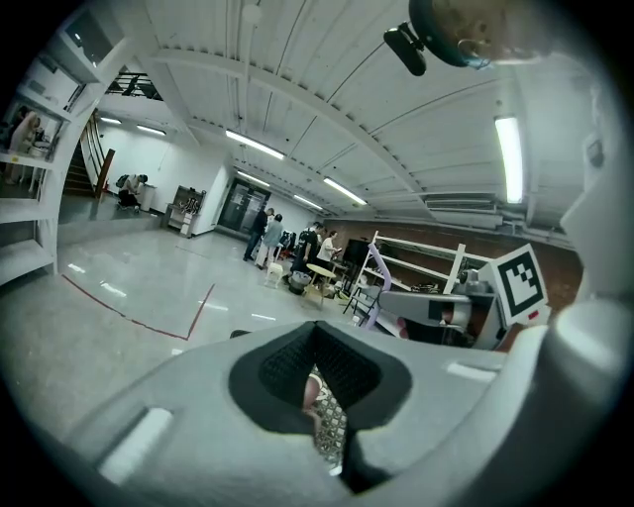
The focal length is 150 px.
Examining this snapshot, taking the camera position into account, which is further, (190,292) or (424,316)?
(190,292)

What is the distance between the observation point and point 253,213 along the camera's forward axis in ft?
18.18

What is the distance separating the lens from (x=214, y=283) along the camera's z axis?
2032 millimetres

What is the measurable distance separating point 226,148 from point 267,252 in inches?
133.40

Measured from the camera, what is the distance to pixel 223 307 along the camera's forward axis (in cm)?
161.0

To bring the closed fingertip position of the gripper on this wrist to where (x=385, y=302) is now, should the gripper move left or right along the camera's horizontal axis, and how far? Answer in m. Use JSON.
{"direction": "right", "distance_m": 0.076}

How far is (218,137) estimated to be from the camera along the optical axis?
2.71 meters

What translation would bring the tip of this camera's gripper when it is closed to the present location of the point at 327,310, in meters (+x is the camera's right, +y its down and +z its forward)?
(0.207, 1.140, 2.677)

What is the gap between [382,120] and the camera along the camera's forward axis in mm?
1437

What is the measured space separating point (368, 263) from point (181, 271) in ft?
13.43

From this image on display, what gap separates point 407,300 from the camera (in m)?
0.15

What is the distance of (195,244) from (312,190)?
160.02 inches

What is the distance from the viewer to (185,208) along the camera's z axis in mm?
3205

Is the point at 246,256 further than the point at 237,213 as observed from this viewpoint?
No

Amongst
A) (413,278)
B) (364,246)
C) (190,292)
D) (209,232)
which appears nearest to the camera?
(190,292)

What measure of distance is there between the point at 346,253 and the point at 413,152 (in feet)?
11.44

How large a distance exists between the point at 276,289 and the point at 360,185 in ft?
10.17

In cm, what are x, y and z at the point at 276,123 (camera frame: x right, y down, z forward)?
(-69.7, -223.4, 213.9)

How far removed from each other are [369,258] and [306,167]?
2.90m

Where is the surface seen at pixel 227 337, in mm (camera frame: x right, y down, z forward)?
(-864, 856, 1207)

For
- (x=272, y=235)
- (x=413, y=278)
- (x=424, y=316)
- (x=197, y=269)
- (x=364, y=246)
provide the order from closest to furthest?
(x=424, y=316) → (x=197, y=269) → (x=413, y=278) → (x=272, y=235) → (x=364, y=246)

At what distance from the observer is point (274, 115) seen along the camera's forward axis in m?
1.94

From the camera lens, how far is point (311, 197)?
548.1 cm

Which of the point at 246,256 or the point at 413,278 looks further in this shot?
the point at 246,256

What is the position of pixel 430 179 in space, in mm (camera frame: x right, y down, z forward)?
(1967, -1204, 2079)

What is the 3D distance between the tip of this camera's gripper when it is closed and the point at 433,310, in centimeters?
11.3

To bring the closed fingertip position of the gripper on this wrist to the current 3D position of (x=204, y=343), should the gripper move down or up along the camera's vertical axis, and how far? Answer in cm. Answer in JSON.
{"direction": "down", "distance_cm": 76.5}
